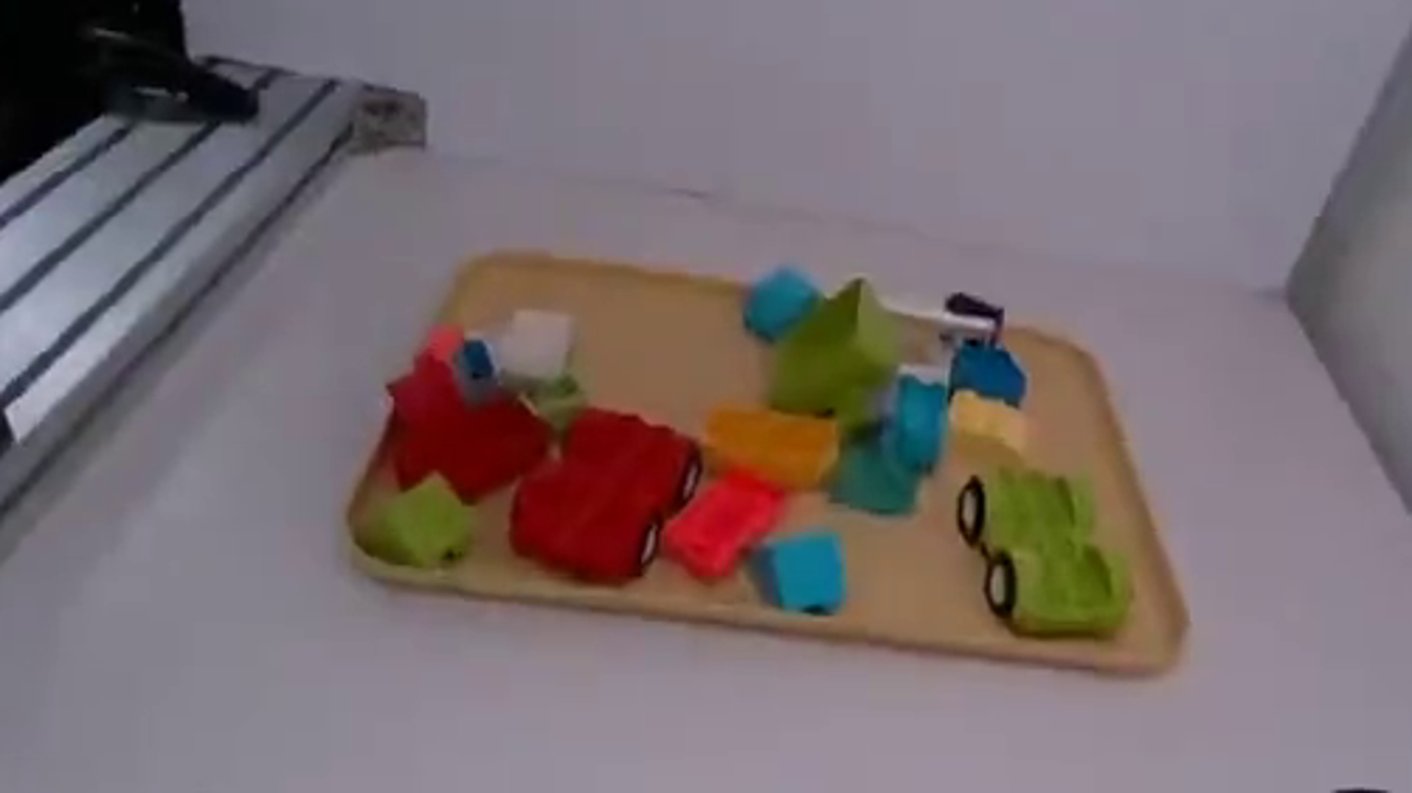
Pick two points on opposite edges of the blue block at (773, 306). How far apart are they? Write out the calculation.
Actual size ~ 4.2 cm
Edges: (751, 329), (802, 277)
Size in the image = sqrt((802 - 751)**2 + (329 - 277)**2) = 73 px
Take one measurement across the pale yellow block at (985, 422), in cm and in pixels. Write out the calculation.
Actual size ~ 4.4 cm
Edges: (948, 417), (1028, 429)
Size in the image = sqrt((1028 - 948)**2 + (429 - 417)**2) = 81 px
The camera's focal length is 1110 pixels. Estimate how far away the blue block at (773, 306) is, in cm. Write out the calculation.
Depth = focal length * actual size / size in the image = 1110 * 4.2 / 73 = 63.9 cm
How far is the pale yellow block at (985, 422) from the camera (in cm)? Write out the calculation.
Depth = focal length * actual size / size in the image = 1110 * 4.4 / 81 = 60.3 cm
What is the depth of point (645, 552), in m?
0.475
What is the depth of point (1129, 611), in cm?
49.1
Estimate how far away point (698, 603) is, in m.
0.467
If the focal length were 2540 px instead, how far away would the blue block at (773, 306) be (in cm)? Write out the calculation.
Depth = focal length * actual size / size in the image = 2540 * 4.2 / 73 = 146.1 cm
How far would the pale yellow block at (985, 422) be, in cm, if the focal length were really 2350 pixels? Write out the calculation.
Depth = focal length * actual size / size in the image = 2350 * 4.4 / 81 = 127.7 cm
